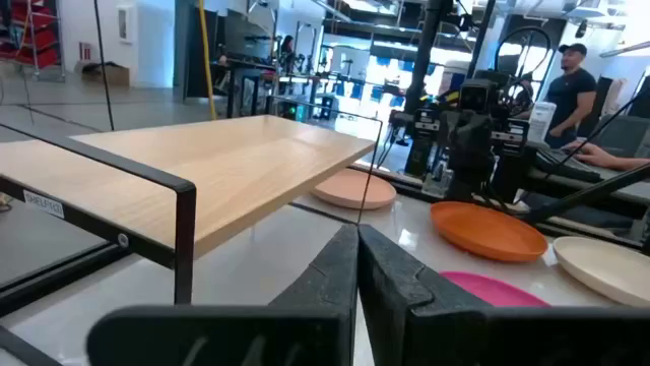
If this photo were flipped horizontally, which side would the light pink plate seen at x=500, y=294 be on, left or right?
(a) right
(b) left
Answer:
(b)
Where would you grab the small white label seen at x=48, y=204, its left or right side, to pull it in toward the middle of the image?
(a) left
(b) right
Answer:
(b)
